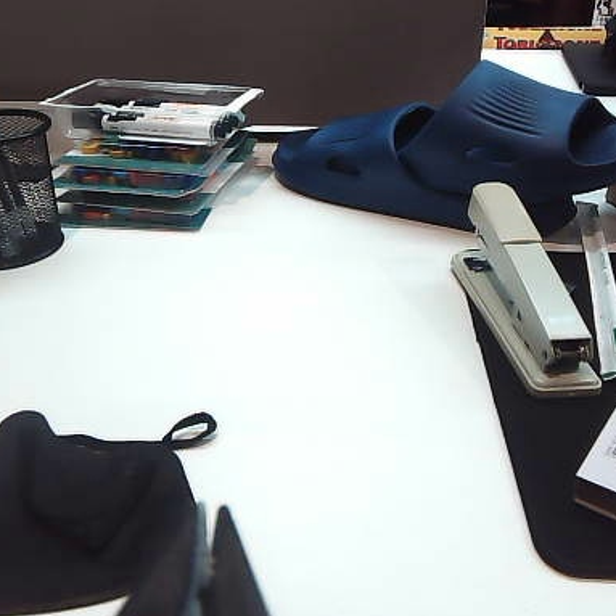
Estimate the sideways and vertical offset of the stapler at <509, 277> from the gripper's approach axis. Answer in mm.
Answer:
Right by 139 millimeters; down by 162 millimeters.
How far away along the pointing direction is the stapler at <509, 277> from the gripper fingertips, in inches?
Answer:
About 11.6 inches.
